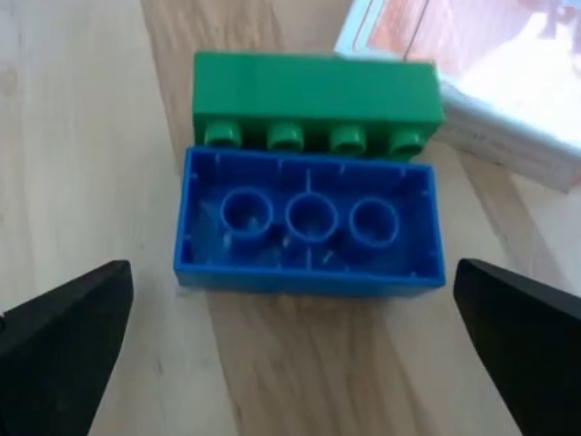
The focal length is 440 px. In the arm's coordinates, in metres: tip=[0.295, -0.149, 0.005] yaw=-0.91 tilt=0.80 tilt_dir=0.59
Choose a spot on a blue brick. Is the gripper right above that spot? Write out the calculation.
Blue brick: at (311, 226)
Spot straight below the gripper: (301, 278)
Error right in the picture ≈ 0.002 m
Error up in the picture ≈ 0.012 m
Picture right, in the arm's axes = (cos(yaw), sin(yaw)) = (cos(-0.91), sin(-0.91)) = (0.614, -0.790)
Picture up, in the arm's axes = (-sin(yaw), cos(yaw)) = (0.790, 0.614)
Move = error right × picture right + error up × picture up = 0.002 × (0.614, -0.790) + 0.012 × (0.790, 0.614) = (0.011, 0.006) m
Goal = tip + move = (0.295, -0.149) + (0.011, 0.006) = (0.306, -0.143) m
Length of the move = √(0.011² + 0.006²) = 0.013 m
Lined up (within 0.02 m)? 0.013 < 0.02, so yes
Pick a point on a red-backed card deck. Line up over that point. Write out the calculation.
Red-backed card deck: at (503, 67)
Spot straight below the gripper: (301, 278)
Error right in the picture ≈ 0.066 m
Error up in the picture ≈ 0.067 m
Picture right, in the arm's axes = (cos(yaw), sin(yaw)) = (cos(-0.91), sin(-0.91)) = (0.614, -0.790)
Picture up, in the arm's axes = (-sin(yaw), cos(yaw)) = (0.790, 0.614)
Move = error right × picture right + error up × picture up = 0.066 × (0.614, -0.790) + 0.067 × (0.790, 0.614) = (0.093, -0.011) m
Goal = tip + move = (0.295, -0.149) + (0.093, -0.011) = (0.388, -0.160) m
Length of the move = √(0.093² + (-0.011)²) = 0.094 m
Lined up already (within 0.02 m)? 0.094 ≥ 0.02, so no
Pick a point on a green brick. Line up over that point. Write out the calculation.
Green brick: at (315, 94)
Spot straight below the gripper: (301, 278)
Error right in the picture ≈ 0.002 m
Error up in the picture ≈ 0.042 m
Picture right, in the arm's axes = (cos(yaw), sin(yaw)) = (cos(-0.91), sin(-0.91)) = (0.614, -0.790)
Picture up, in the arm's axes = (-sin(yaw), cos(yaw)) = (0.790, 0.614)
Move = error right × picture right + error up × picture up = 0.002 × (0.614, -0.790) + 0.042 × (0.790, 0.614) = (0.034, 0.024) m
Goal = tip + move = (0.295, -0.149) + (0.034, 0.024) = (0.329, -0.125) m
Length of the move = √(0.034² + 0.024²) = 0.042 m
Lined up already (within 0.02 m)? 0.042 ≥ 0.02, so no
